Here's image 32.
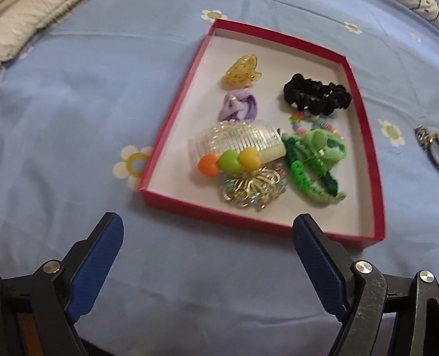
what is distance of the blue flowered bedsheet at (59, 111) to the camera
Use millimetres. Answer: 229 millimetres
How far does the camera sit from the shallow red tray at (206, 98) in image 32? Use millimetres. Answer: 266 millimetres
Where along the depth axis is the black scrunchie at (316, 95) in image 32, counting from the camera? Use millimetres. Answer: 286 millimetres
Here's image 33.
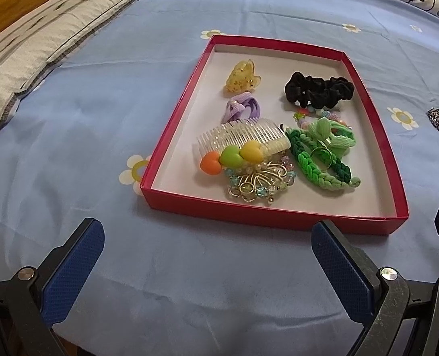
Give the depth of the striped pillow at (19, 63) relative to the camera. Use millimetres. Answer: 296 millimetres
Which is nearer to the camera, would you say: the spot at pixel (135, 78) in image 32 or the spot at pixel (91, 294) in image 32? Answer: the spot at pixel (91, 294) in image 32
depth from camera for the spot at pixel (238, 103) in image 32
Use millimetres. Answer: 244 millimetres
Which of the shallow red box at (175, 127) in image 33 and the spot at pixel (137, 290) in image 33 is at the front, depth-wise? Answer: the spot at pixel (137, 290) in image 33
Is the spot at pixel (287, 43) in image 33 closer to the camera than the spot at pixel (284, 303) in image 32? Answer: no
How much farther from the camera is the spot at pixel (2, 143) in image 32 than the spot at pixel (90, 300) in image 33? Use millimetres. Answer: 45 millimetres
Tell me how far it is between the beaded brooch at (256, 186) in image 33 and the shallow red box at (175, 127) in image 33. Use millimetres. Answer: 96 millimetres
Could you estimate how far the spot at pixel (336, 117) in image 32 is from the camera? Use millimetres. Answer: 286 millimetres
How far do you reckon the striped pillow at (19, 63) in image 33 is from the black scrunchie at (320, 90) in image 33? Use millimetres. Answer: 492 millimetres
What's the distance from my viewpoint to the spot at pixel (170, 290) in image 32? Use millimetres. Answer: 173 millimetres
